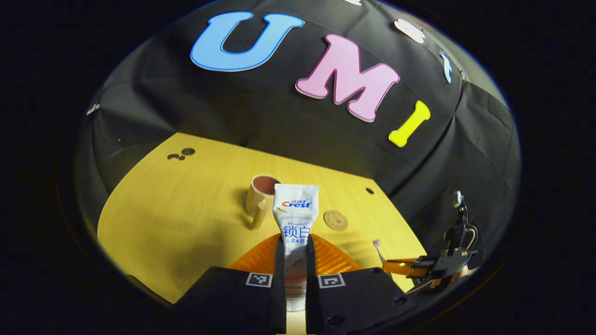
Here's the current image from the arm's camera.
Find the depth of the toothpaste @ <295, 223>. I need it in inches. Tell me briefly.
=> Close to 5.2 inches.
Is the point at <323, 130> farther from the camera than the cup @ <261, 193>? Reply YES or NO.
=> YES.
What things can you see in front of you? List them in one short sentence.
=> I see a Crest toothpaste tube, a mug, a round coaster, a wooden table, colourful letters on a black cloth, and some robotic equipment on the right.
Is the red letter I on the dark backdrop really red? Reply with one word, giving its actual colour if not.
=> Yellow
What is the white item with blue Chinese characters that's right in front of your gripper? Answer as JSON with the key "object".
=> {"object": "toothpaste tube"}
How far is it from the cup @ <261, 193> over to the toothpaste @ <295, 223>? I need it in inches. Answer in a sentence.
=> My estimate is 7.0 inches.
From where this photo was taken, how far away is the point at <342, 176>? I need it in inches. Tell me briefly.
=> Roughly 28.5 inches from the viewpoint.
